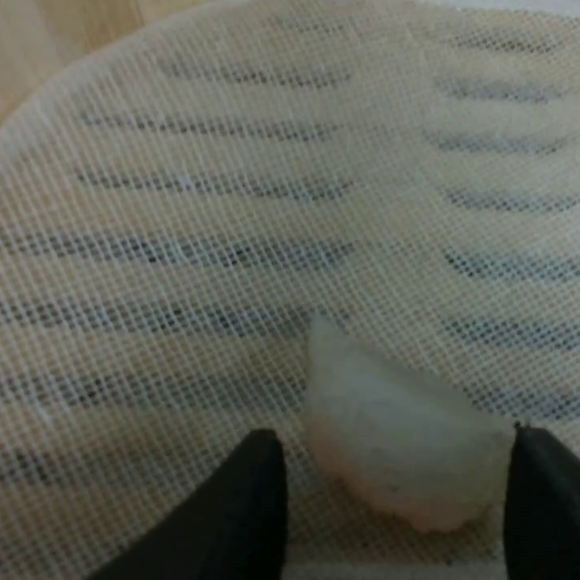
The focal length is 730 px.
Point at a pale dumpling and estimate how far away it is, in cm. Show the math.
Pixel: (400, 437)
Opposite edges: (361, 498), (426, 374)
Apparent size = √((426 − 361)² + (498 − 374)²) = 140 px
True size ≈ 2.5 cm
Distance = focal length × true size ÷ apparent size = 730 × 2.5 ÷ 140 = 13.0 cm
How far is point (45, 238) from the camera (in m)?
0.14
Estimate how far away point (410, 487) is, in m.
0.12
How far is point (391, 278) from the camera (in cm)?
14.0
